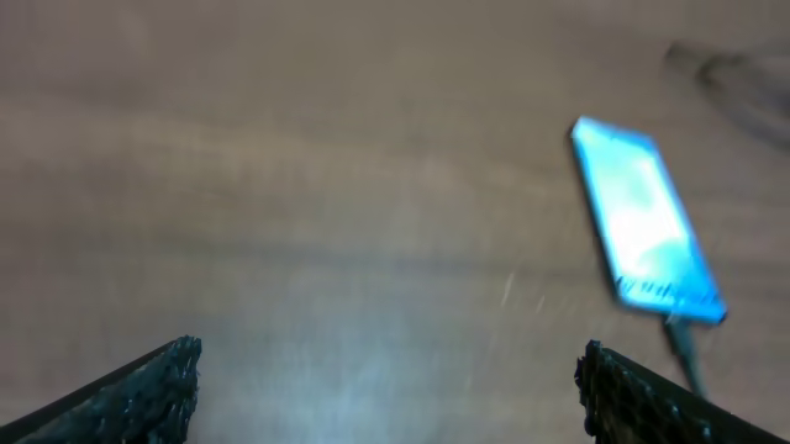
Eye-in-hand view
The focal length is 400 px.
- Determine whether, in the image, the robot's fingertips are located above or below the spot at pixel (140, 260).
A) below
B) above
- A)
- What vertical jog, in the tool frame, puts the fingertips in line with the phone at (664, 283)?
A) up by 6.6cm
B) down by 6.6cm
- B)
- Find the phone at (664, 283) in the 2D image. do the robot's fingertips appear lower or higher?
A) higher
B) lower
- B)
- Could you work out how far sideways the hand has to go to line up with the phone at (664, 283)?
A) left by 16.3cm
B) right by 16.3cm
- B)
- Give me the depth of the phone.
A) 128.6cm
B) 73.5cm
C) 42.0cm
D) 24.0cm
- D)
